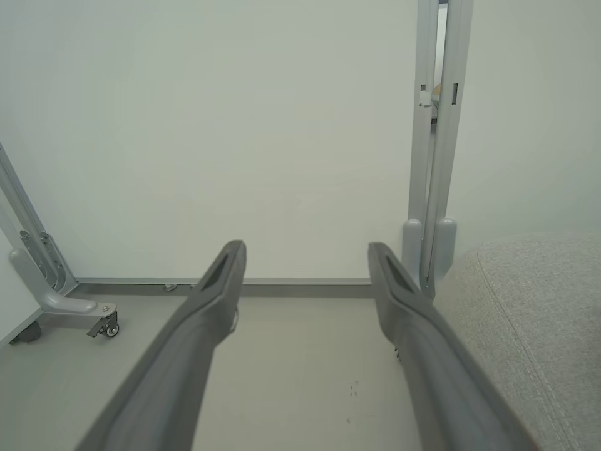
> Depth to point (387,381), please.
0.595 meters
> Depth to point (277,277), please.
0.796 meters
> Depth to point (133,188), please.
0.726 meters
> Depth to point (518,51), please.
0.502 meters
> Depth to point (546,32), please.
0.484 meters
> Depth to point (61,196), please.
0.767 meters
